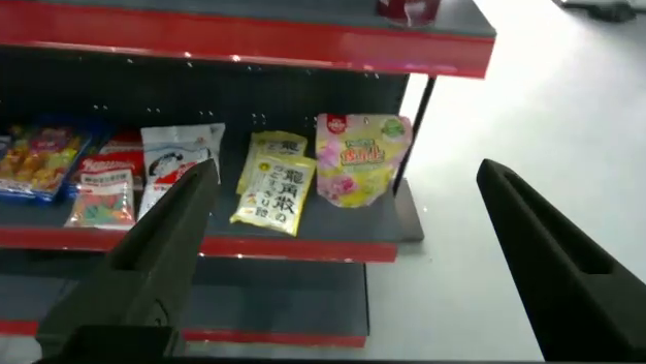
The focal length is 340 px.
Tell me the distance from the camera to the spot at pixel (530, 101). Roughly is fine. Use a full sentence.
The spot at pixel (530, 101) appears at a camera distance of 1.97 meters.
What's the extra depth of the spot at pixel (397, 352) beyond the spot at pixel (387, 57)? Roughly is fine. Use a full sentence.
Along the depth axis, the spot at pixel (397, 352) lies beyond the spot at pixel (387, 57) by 0.67 meters.
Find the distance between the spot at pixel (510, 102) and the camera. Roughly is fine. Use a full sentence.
The spot at pixel (510, 102) has a depth from the camera of 1.94 meters.
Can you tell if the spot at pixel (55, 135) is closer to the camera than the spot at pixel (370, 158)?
Nope.
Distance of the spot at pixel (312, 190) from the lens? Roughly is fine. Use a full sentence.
The spot at pixel (312, 190) appears at a camera distance of 0.75 meters.
